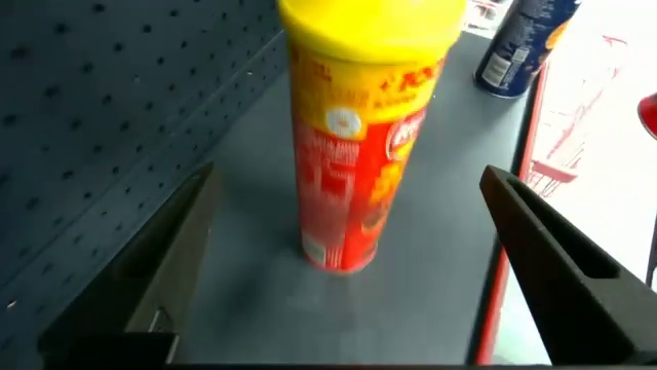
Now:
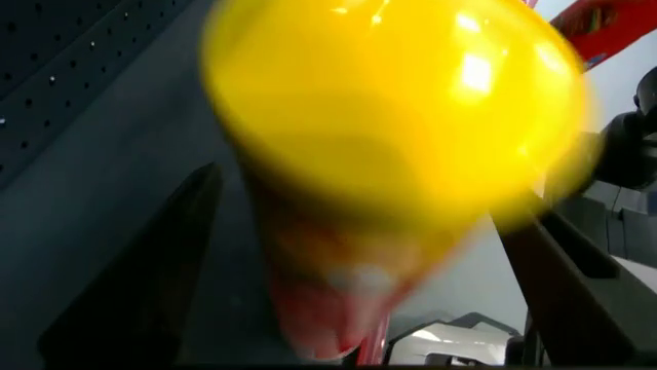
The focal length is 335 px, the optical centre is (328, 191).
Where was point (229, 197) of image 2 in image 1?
hidden
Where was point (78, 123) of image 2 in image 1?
[232, 135]
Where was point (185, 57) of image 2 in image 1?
hidden
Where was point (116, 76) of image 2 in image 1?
[261, 97]
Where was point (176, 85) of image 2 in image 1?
hidden
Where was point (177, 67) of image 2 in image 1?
hidden
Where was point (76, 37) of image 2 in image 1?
[245, 65]
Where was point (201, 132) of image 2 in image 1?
hidden
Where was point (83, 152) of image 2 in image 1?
[237, 159]
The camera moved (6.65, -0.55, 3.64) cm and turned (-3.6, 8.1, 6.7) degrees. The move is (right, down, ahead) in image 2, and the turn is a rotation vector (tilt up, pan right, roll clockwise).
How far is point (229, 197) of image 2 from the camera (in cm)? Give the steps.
Match in image 1: hidden, so can't triangulate
Depth by eye ~ 26.8 cm
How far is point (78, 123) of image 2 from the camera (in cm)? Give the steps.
Match in image 1: (232, 135)
Lens distortion: small
Corrected for the turn = (232, 135) rotated by (3.6, -8.1, -6.7) degrees = (169, 125)
Disparity in x = 169 - 78 = 91 px
Pixels from centre = 169 - 328 = -159 px
Depth = (focal length * move right - pixels from centre * move ahead) / disparity = (335 * 6.65 - (-159) * 3.64) / 91 = (2227.75 - (-578.76)) / 91 = 2806.51 / 91 = 30.8 cm
